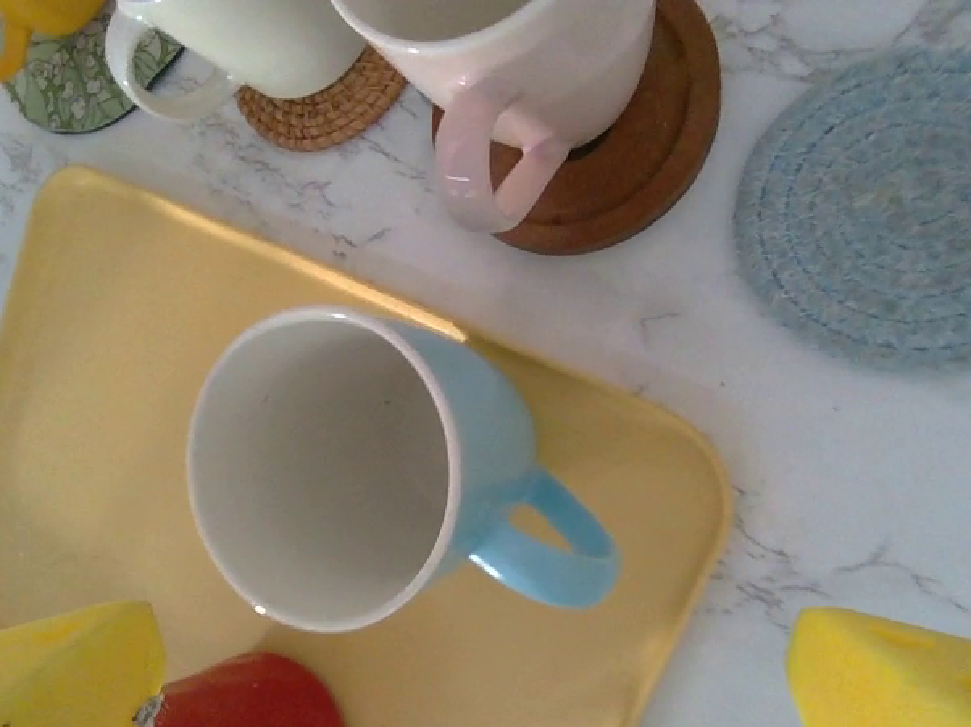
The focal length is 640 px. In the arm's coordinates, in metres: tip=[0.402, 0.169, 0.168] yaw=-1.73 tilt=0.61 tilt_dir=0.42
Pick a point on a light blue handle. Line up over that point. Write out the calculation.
Light blue handle: pixel (552, 576)
Where the gripper would land: (566, 562)
Offset right in the image ~ -0.003 m
Offset up in the image ~ -0.002 m
Image right, in the arm's axes = (cos(yaw), sin(yaw)) = (cos(-1.73), sin(-1.73)) = (-0.159, -0.987)
Image up, in the arm's axes = (-sin(yaw), cos(yaw)) = (0.987, -0.159)
Move = offset right * image right + offset up * image up = -0.003 * (-0.159, -0.987) + (-0.002) * (0.987, -0.159) = (-0.001, 0.003) m
New position = tip + move = (0.402, 0.169) + (-0.001, 0.003) = (0.401, 0.172) m
Length of the move = sqrt((-0.001)**2 + 0.003**2) = 0.003 m
Lined up to begin with (within 0.02 m)? 0.003 < 0.02, so yes
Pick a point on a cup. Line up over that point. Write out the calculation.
Cup: pixel (362, 452)
Where the gripper would land: (566, 562)
Offset right in the image ~ -0.090 m
Offset up in the image ~ 0.024 m
Image right, in the arm's axes = (cos(yaw), sin(yaw)) = (cos(-1.73), sin(-1.73)) = (-0.159, -0.987)
Image up, in the arm's axes = (-sin(yaw), cos(yaw)) = (0.987, -0.159)
Move = offset right * image right + offset up * image up = -0.090 * (-0.159, -0.987) + 0.024 * (0.987, -0.159) = (0.038, 0.085) m
New position = tip + move = (0.402, 0.169) + (0.038, 0.085) = (0.440, 0.254) m
Length of the move = sqrt(0.038**2 + 0.085**2) = 0.093 m
Lined up to begin with (within 0.02 m)? 0.093 >= 0.02, so no
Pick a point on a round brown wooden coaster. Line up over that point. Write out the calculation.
Round brown wooden coaster: pixel (620, 181)
Where the gripper would land: (566, 562)
Offset right in the image ~ 0.003 m
Offset up in the image ~ 0.122 m
Image right, in the arm's axes = (cos(yaw), sin(yaw)) = (cos(-1.73), sin(-1.73)) = (-0.159, -0.987)
Image up, in the arm's axes = (-sin(yaw), cos(yaw)) = (0.987, -0.159)
Move = offset right * image right + offset up * image up = 0.003 * (-0.159, -0.987) + 0.122 * (0.987, -0.159) = (0.120, -0.022) m
New position = tip + move = (0.402, 0.169) + (0.120, -0.022) = (0.522, 0.147) m
Length of the move = sqrt(0.120**2 + (-0.022)**2) = 0.122 m
Lined up to begin with (within 0.02 m)? 0.122 >= 0.02, so no
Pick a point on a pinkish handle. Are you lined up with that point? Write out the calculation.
Pinkish handle: pixel (479, 208)
Where the gripper would land: (566, 562)
Offset right in the image ~ -0.022 m
Offset up in the image ~ 0.088 m
Image right, in the arm's axes = (cos(yaw), sin(yaw)) = (cos(-1.73), sin(-1.73)) = (-0.159, -0.987)
Image up, in the arm's axes = (-sin(yaw), cos(yaw)) = (0.987, -0.159)
Move = offset right * image right + offset up * image up = -0.022 * (-0.159, -0.987) + 0.088 * (0.987, -0.159) = (0.090, 0.008) m
New position = tip + move = (0.402, 0.169) + (0.090, 0.008) = (0.492, 0.177) m
Length of the move = sqrt(0.090**2 + 0.008**2) = 0.090 m
Lined up (within 0.02 m)? 0.090 >= 0.02, so no
